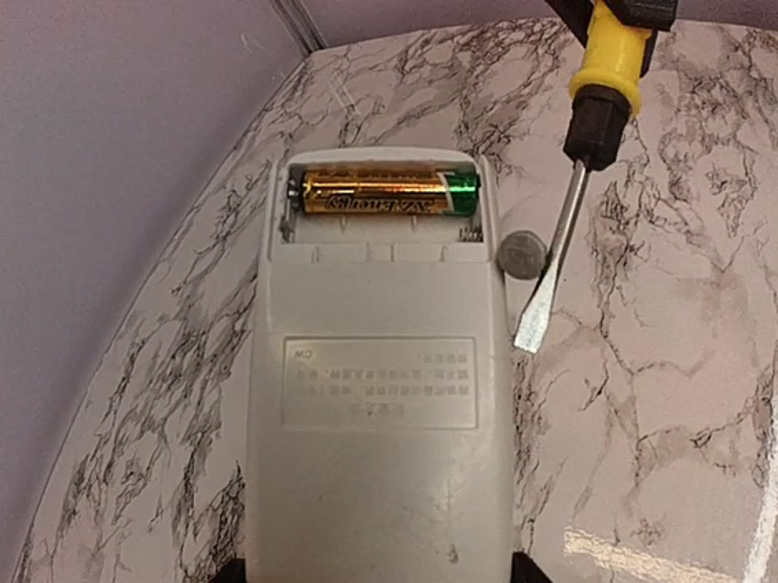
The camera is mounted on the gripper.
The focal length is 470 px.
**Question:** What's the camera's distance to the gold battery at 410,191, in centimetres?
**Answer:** 10.4 centimetres, roughly.

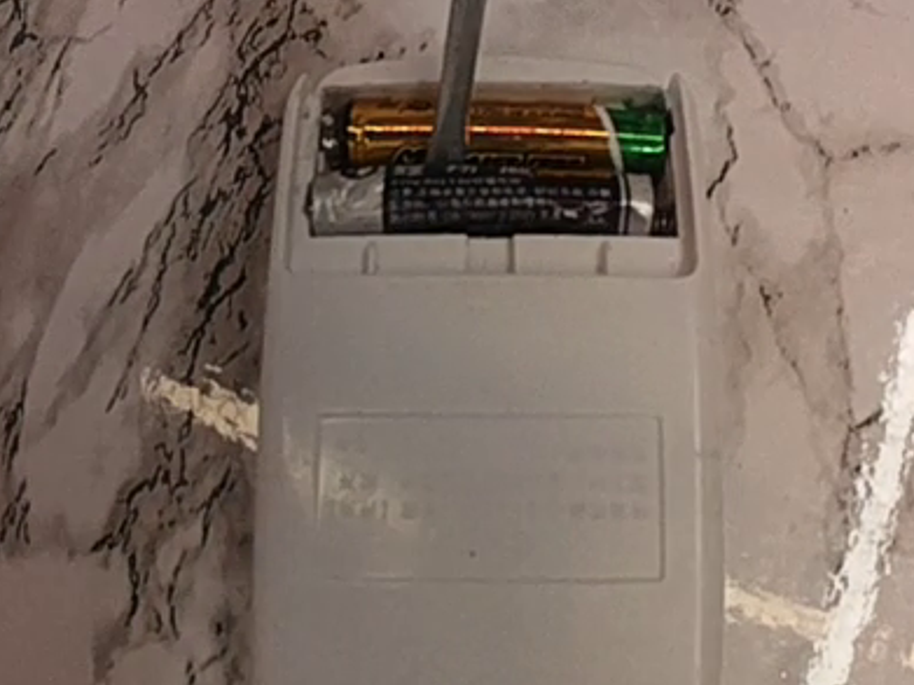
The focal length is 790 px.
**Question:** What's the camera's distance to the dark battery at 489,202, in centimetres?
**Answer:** 9.3 centimetres, roughly.

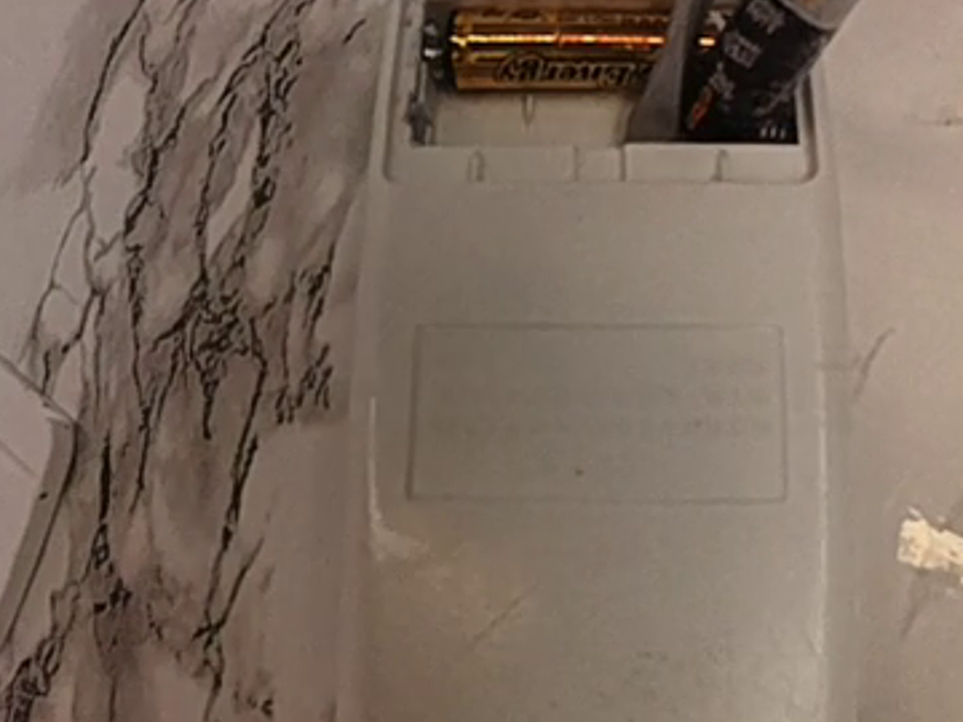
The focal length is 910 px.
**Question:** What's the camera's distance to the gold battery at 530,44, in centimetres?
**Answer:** 10.7 centimetres, roughly.

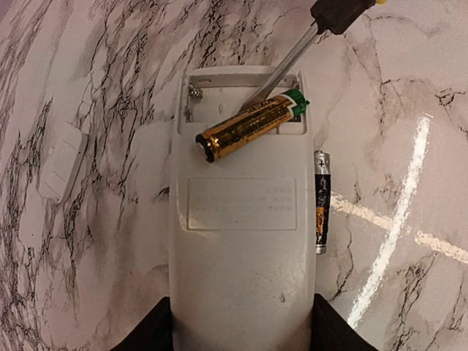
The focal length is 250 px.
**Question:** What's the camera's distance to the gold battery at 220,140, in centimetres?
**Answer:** 7.7 centimetres, roughly.

